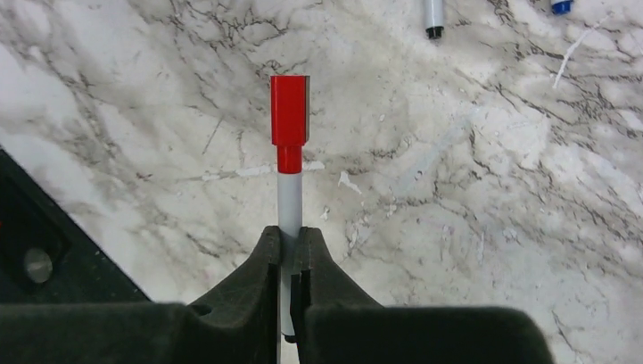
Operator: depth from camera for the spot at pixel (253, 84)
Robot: The spot at pixel (253, 84) appears at a camera distance of 10.0 inches.
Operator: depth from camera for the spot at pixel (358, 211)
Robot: The spot at pixel (358, 211) appears at a camera distance of 9.6 inches.
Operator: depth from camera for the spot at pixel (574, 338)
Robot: The spot at pixel (574, 338) appears at a camera distance of 8.6 inches.
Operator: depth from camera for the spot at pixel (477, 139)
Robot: The spot at pixel (477, 139) appears at a camera distance of 8.7 inches.
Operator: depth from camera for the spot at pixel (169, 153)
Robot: The spot at pixel (169, 153) appears at a camera distance of 10.9 inches.
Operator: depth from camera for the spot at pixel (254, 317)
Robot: The spot at pixel (254, 317) appears at a camera distance of 2.6 inches.
